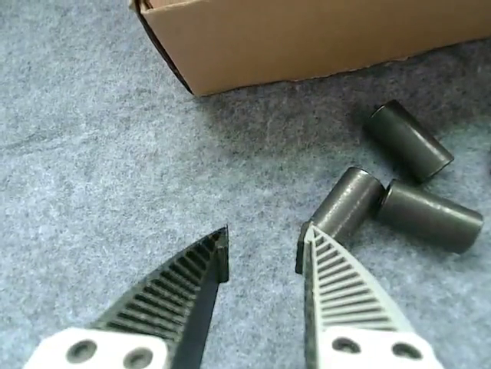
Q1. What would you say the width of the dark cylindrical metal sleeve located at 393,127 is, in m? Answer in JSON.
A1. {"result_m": 0.014}

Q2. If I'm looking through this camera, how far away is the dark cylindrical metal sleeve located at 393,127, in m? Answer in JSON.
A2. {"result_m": 0.132}

